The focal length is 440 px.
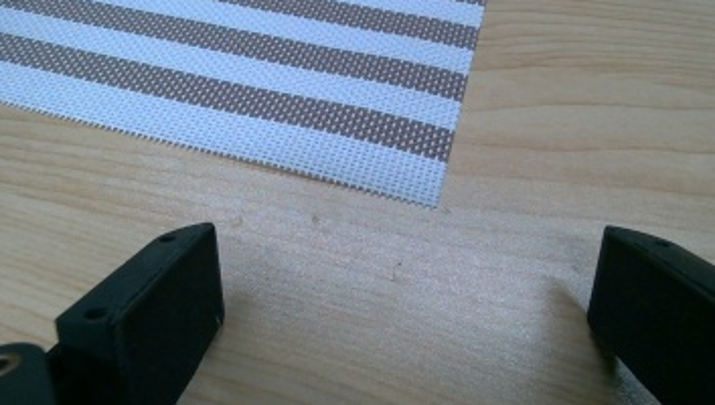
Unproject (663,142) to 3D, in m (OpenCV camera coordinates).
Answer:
(0.088, -0.017, 0.125)

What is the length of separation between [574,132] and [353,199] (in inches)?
2.65

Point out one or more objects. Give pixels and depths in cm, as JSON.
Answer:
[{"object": "worktop", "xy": [343, 308], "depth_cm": 10.3}]

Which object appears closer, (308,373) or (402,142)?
(308,373)

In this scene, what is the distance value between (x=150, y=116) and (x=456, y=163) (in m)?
0.09

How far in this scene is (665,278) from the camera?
6.8 centimetres

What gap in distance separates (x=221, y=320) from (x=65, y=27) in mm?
121

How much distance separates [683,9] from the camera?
153 millimetres

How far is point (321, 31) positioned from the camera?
148 mm

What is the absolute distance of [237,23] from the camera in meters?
0.15

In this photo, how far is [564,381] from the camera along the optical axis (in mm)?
94

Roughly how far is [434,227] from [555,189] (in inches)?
1.40

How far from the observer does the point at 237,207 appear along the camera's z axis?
0.12m

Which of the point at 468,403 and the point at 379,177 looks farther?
the point at 379,177

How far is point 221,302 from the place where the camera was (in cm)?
10.0

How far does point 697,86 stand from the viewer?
135mm

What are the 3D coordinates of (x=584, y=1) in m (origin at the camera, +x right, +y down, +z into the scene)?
(0.080, -0.071, 0.155)
